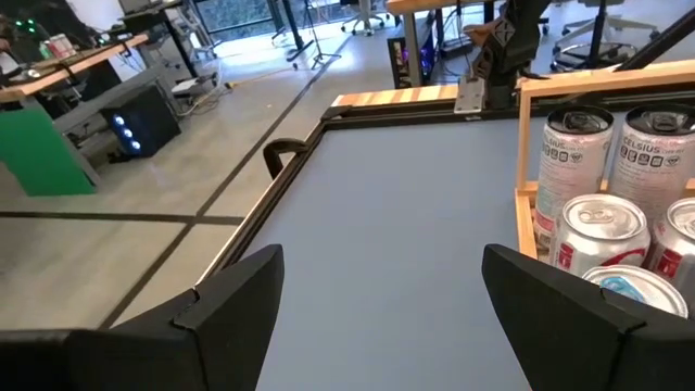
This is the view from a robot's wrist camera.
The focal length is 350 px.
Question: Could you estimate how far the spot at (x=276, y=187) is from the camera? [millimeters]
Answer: 664

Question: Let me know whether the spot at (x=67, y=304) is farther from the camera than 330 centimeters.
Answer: No

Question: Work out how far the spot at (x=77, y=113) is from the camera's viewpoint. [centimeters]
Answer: 258.4

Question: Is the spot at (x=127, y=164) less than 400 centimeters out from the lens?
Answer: Yes

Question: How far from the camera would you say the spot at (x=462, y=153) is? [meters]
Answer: 0.624

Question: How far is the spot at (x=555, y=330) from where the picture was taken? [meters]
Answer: 0.073

